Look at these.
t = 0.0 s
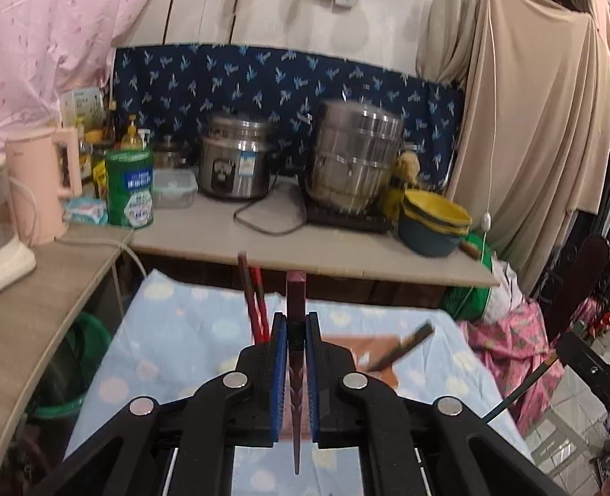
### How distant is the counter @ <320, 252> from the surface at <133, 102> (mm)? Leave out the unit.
959

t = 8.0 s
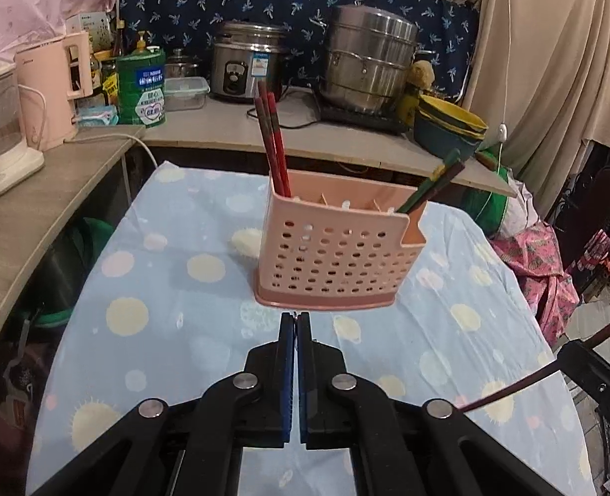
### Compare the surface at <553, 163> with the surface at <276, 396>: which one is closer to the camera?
surface at <276, 396>

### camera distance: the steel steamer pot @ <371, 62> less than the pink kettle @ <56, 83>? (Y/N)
N

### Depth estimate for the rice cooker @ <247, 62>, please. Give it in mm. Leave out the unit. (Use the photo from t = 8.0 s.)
762

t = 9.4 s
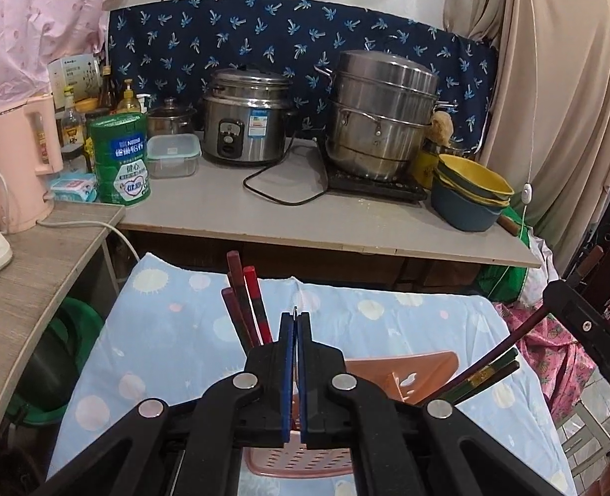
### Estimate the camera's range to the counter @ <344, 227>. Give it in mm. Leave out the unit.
644

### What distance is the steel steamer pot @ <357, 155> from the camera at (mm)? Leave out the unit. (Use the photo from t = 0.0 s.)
813

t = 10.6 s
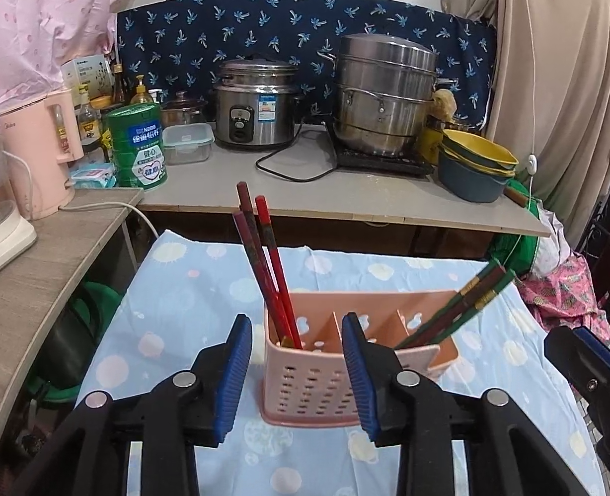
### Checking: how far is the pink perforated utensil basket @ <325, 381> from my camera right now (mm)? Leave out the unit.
230

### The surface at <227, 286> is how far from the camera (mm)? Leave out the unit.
439

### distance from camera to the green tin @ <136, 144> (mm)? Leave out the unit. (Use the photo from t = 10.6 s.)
552

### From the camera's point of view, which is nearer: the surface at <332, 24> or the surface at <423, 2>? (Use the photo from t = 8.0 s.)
surface at <332, 24>

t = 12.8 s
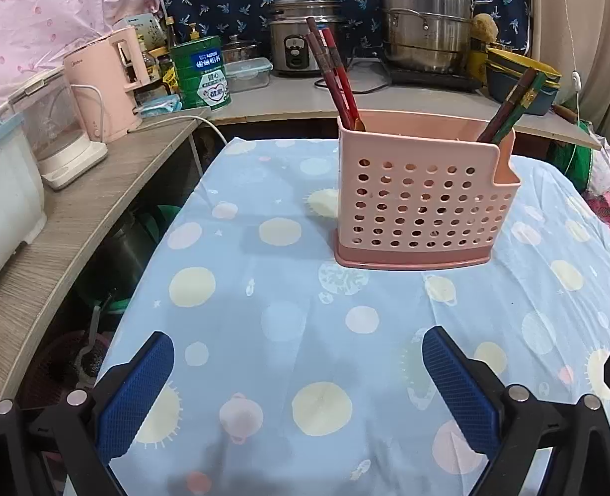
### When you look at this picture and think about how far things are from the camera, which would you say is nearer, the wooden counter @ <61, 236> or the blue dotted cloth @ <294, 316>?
blue dotted cloth

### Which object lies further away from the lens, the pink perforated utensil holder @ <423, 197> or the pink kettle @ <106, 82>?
pink kettle

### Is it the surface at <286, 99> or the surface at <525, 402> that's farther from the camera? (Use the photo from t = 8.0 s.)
surface at <286, 99>

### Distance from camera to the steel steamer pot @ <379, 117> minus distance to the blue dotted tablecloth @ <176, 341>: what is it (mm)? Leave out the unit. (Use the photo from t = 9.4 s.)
288

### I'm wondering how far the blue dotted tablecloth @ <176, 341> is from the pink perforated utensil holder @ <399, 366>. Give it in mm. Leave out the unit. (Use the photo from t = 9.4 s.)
278

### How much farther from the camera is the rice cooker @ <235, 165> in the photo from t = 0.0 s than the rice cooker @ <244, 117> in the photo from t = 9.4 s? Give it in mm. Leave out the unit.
149

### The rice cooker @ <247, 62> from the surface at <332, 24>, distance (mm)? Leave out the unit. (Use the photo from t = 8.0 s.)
276

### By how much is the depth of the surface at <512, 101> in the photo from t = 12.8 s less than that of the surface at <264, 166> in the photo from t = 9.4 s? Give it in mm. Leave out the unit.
656

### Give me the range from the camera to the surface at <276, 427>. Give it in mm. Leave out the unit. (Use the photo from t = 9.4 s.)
66

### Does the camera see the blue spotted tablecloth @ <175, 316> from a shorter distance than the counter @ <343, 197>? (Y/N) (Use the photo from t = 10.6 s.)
Y

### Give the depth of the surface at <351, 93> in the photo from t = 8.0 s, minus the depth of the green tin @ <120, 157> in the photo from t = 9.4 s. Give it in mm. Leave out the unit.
283

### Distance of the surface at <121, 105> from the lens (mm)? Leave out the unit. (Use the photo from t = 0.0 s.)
972

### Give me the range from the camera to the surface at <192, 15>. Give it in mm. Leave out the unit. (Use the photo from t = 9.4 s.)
749

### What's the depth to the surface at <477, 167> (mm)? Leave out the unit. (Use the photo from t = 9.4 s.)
793

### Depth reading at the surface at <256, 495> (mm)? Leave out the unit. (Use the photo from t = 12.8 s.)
165

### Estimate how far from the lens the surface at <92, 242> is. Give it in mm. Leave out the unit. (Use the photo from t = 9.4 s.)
427

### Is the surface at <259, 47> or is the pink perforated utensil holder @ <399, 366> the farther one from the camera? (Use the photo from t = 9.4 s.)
surface at <259, 47>

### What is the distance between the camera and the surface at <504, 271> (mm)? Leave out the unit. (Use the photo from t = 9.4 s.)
826

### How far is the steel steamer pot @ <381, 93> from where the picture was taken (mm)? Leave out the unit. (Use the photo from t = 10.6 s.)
665

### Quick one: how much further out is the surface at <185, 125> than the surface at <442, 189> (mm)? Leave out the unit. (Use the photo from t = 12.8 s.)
308

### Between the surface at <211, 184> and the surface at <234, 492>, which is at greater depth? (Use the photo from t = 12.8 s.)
surface at <211, 184>

